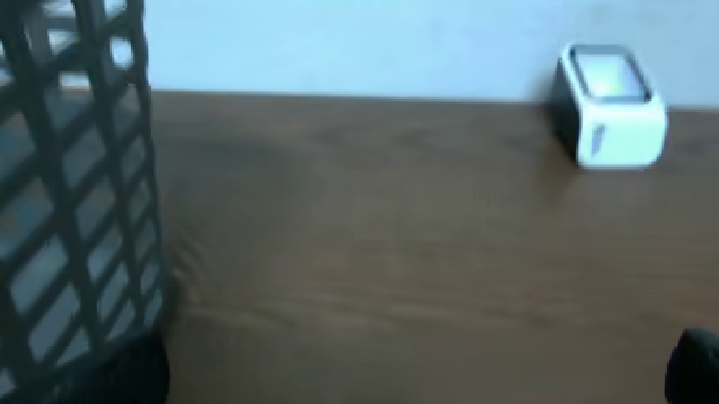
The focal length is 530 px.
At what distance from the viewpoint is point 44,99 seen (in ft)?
0.557

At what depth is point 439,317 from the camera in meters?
0.344

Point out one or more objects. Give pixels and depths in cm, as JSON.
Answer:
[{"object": "scanner", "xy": [611, 106], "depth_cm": 46.0}]

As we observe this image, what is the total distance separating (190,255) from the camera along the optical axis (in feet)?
1.280

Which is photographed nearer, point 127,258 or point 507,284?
point 127,258

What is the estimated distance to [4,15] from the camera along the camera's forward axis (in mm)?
147

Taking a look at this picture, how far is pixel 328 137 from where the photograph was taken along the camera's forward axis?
21.06 inches

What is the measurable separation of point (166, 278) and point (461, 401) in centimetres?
21.0

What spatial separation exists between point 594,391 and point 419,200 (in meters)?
0.205

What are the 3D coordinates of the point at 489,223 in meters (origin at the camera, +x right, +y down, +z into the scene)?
(0.106, 0.017, 0.424)

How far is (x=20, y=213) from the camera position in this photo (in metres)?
0.165

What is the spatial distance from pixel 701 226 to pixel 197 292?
1.320 ft

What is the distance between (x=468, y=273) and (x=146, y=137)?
0.231 m

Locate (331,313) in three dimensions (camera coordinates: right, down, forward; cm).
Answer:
(-1.7, 7.1, 34.7)

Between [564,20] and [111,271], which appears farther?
[564,20]

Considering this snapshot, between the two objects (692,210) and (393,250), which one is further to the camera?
(692,210)

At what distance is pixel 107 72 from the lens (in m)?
0.209

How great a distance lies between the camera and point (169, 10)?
57.7 centimetres
